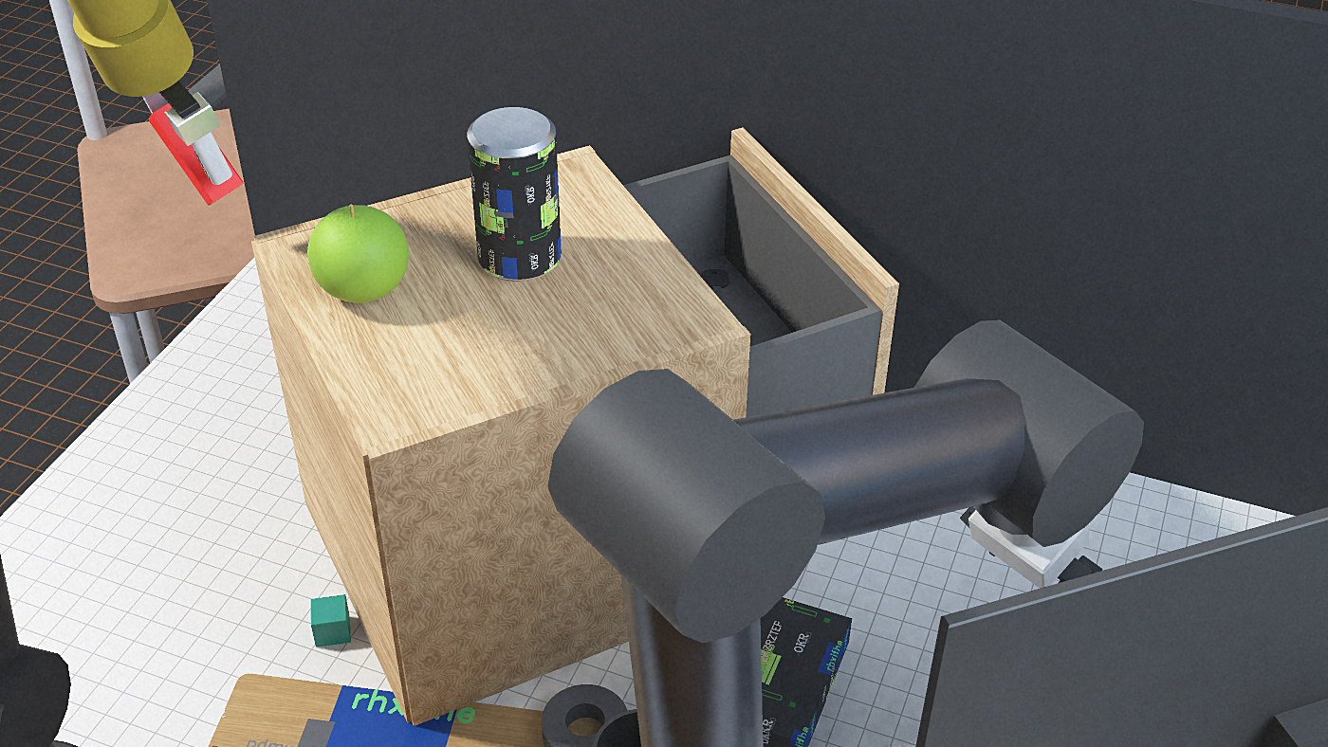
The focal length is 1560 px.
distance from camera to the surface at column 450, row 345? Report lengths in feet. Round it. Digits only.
4
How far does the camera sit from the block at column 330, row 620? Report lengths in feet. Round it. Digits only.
4
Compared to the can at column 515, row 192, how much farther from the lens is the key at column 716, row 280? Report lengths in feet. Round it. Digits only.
1
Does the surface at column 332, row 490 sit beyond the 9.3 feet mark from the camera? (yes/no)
no
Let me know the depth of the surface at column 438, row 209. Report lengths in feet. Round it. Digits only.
4
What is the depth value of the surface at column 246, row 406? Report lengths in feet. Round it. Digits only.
5
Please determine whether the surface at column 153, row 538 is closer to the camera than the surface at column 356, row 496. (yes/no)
no
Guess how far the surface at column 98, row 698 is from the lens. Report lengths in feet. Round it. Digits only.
4
